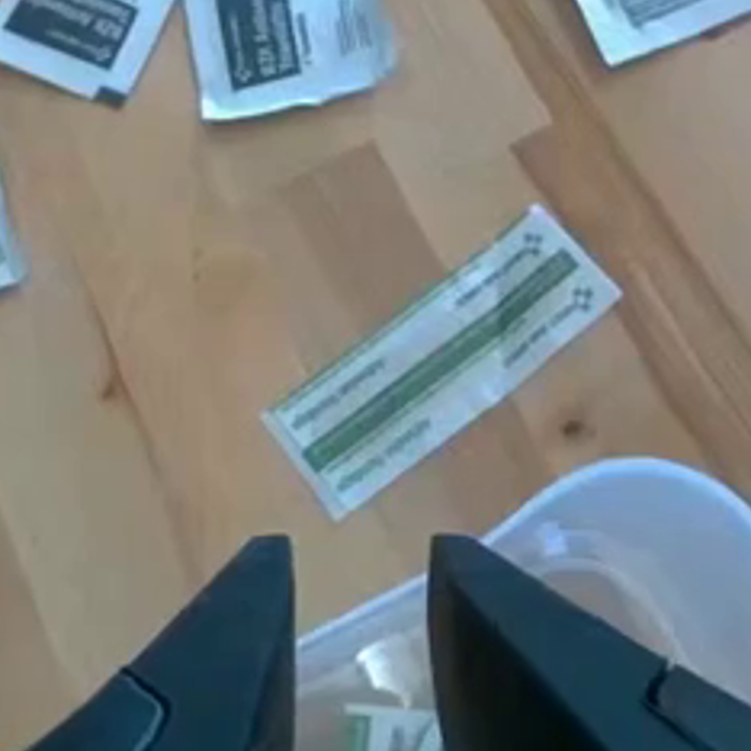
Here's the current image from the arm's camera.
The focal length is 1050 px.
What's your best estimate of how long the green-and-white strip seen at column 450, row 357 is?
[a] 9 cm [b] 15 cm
a
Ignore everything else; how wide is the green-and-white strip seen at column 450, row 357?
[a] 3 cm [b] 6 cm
a
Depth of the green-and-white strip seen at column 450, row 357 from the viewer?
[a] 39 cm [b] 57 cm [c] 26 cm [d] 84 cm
c
